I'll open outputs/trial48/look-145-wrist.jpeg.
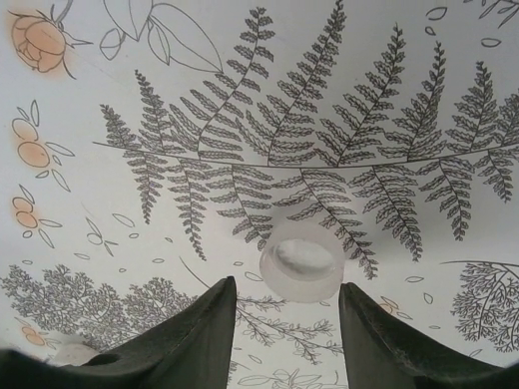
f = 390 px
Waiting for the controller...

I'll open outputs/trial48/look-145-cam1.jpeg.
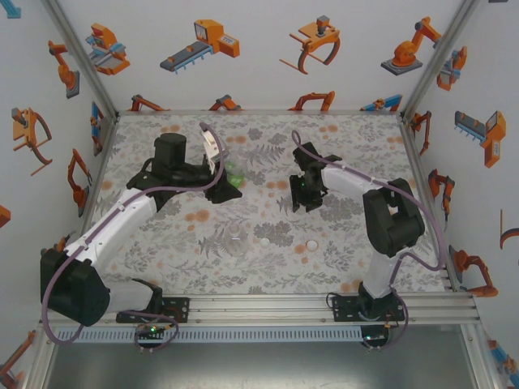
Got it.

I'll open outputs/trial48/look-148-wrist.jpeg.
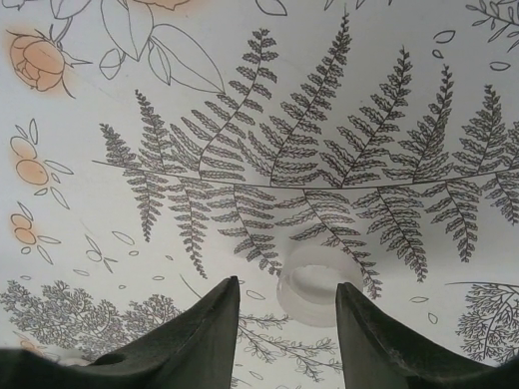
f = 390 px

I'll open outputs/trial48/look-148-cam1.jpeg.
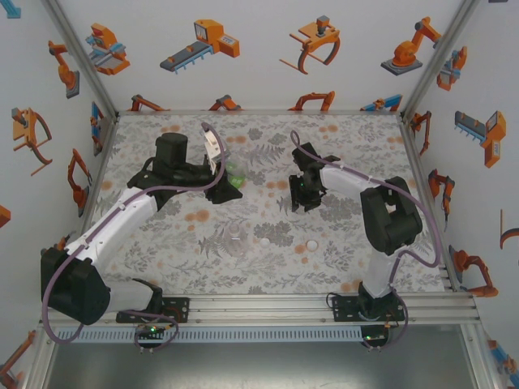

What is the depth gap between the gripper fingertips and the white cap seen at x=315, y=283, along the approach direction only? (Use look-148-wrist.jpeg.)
0.7cm
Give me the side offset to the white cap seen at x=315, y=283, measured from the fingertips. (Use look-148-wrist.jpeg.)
right 1.1cm
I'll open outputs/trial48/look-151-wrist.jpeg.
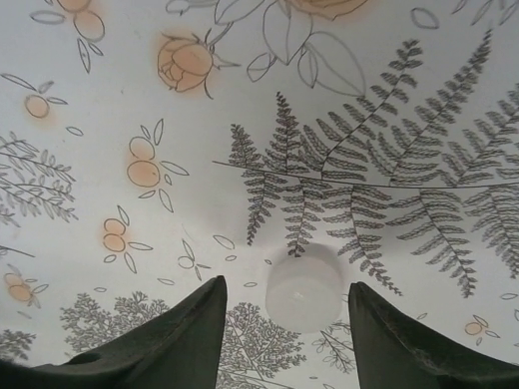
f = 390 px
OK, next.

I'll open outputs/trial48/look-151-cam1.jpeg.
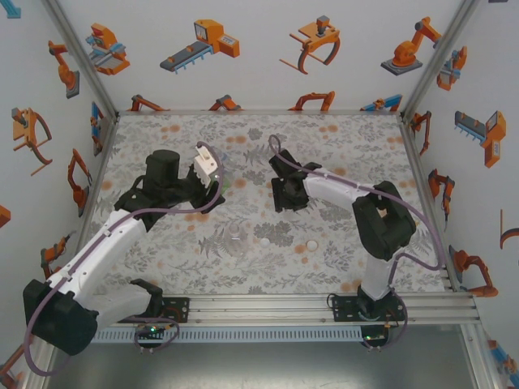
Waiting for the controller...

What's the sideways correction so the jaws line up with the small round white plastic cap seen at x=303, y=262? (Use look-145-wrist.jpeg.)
right 0.6cm
